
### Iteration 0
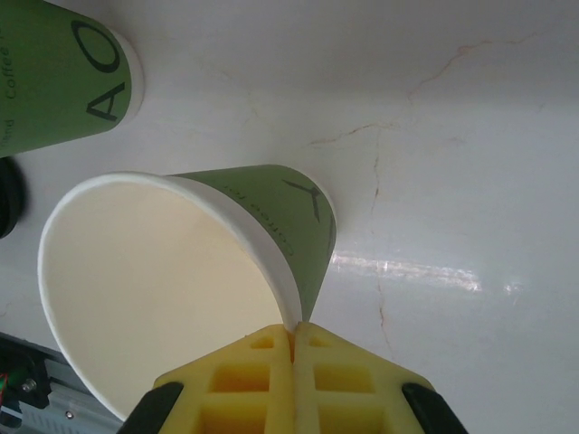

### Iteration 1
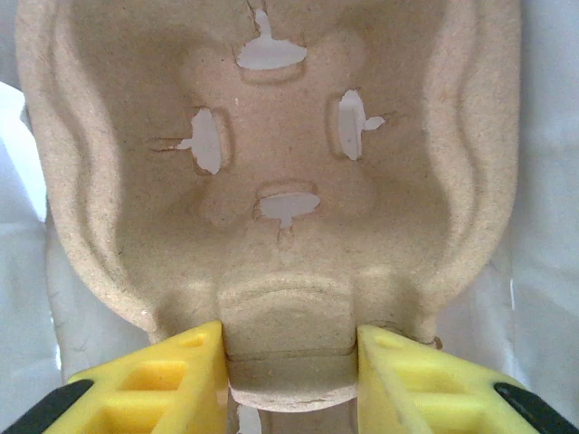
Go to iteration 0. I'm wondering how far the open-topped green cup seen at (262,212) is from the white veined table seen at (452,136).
11.2 cm
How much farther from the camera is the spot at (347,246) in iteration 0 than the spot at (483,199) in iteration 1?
12.3 cm
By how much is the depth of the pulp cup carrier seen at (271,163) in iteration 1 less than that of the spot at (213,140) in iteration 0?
9.2 cm
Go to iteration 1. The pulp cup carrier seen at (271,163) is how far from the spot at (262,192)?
1.0 cm
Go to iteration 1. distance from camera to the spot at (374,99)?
10.4 cm
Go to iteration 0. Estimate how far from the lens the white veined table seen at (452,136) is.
16.9 cm
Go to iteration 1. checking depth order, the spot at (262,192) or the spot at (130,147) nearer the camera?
the spot at (130,147)
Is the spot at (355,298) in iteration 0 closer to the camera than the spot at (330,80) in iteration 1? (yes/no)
no
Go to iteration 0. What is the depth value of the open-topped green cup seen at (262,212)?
10.7 cm
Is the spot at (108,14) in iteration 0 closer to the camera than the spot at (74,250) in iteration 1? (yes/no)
no
